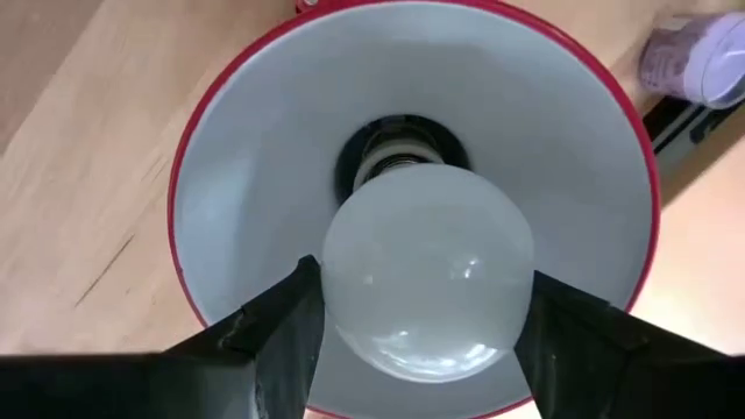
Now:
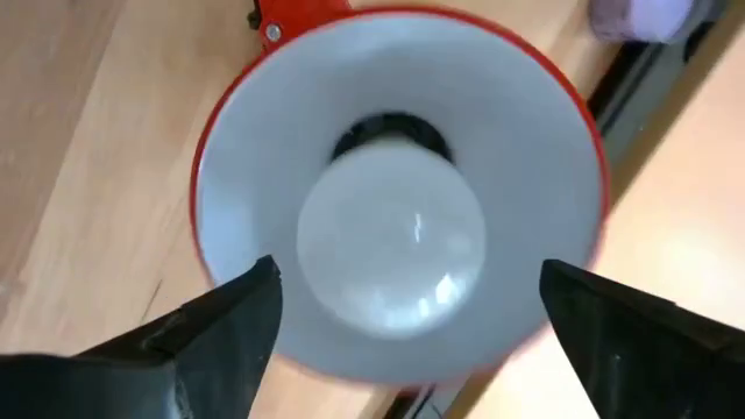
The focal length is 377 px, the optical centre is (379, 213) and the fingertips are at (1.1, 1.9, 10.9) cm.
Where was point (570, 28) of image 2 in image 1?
[618, 69]
